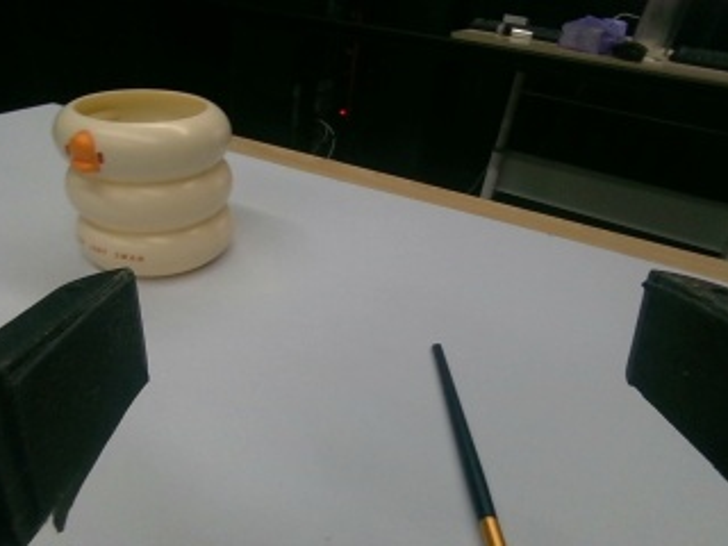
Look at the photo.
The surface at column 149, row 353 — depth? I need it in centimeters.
~25.4 centimeters
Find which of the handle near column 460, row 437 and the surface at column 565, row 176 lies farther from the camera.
the surface at column 565, row 176
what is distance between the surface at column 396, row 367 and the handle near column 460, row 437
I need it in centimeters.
~5.5 centimeters
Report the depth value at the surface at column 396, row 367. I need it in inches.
~10.6 inches
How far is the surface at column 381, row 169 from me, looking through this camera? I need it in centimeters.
~183.7 centimeters
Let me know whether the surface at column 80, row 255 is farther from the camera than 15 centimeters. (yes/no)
yes
